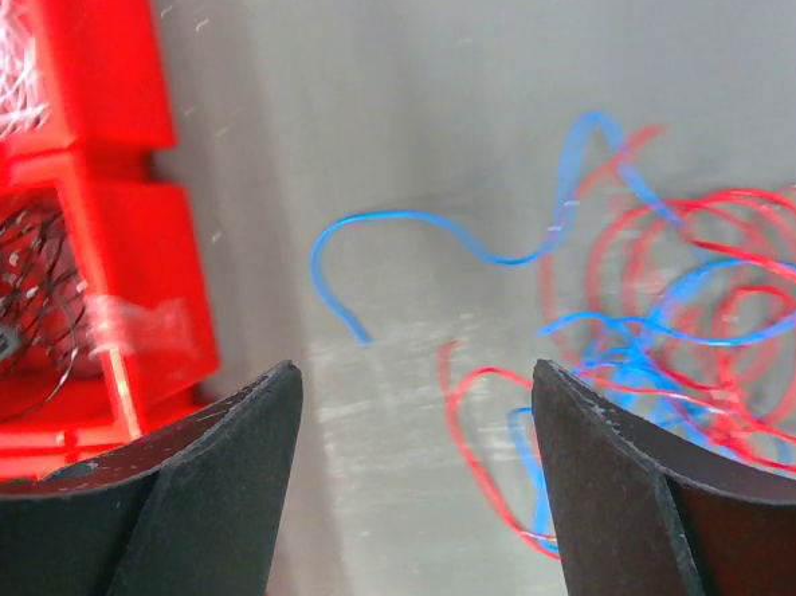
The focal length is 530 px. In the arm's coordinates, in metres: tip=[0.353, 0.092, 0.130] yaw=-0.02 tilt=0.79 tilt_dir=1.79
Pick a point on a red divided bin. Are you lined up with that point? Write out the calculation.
Red divided bin: pixel (78, 167)
Where the gripper would land if lowered vertically: (471, 316)
Offset right in the picture ≈ -0.145 m
Offset up in the picture ≈ 0.065 m
Picture right, in the arm's axes = (cos(yaw), sin(yaw)) = (cos(-0.02), sin(-0.02)) = (1.000, -0.020)
Picture up, in the arm's axes = (-sin(yaw), cos(yaw)) = (0.020, 1.000)
Move = offset right · picture right + offset up · picture up = -0.145 · (1.000, -0.020) + 0.065 · (0.020, 1.000) = (-0.144, 0.068) m
Goal = tip + move = (0.353, 0.092) + (-0.144, 0.068) = (0.209, 0.160) m
Distance to move = √((-0.144)² + 0.068²) = 0.159 m
Lined up (within 0.02 m)? 0.159 ≥ 0.02, so no
